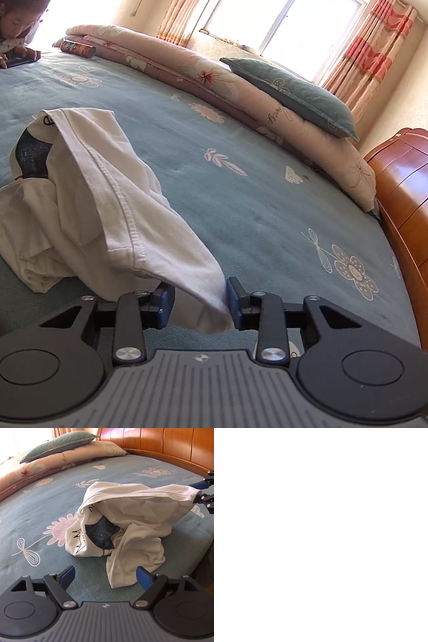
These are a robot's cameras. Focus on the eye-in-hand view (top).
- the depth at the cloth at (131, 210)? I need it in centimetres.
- That's 13.9cm.
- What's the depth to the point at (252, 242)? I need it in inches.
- Estimated at 15.1in.
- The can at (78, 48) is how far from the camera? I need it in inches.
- I'd estimate 33.8in.
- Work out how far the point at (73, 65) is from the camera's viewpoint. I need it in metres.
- It's about 0.712m away.
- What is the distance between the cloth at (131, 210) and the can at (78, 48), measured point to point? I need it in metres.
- Somewhere around 1.244m.
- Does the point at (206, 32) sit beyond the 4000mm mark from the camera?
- no
